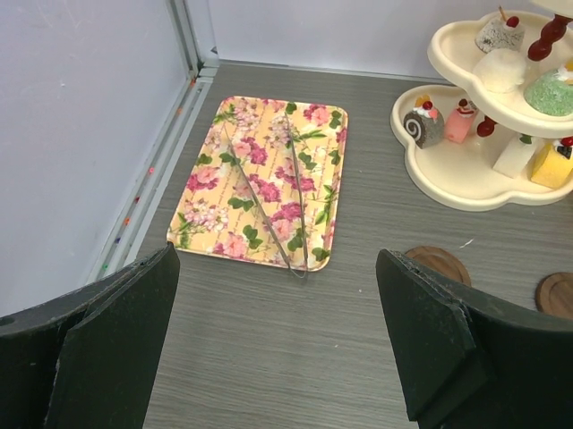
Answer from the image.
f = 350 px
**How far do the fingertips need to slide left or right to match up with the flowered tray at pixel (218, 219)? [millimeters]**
It comes to 89 mm left.

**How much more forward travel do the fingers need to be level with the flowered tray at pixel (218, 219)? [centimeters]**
Roughly 22.2 cm.

